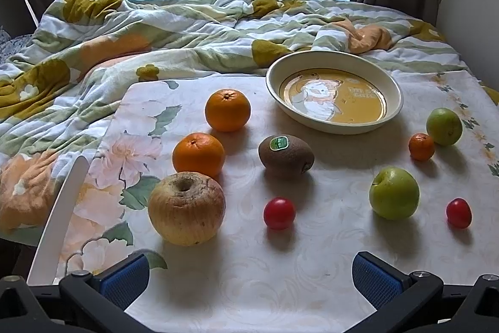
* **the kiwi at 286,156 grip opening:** 5.1 cm.
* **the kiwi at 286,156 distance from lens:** 33.0 cm.
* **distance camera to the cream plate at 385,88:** 44.0 cm.
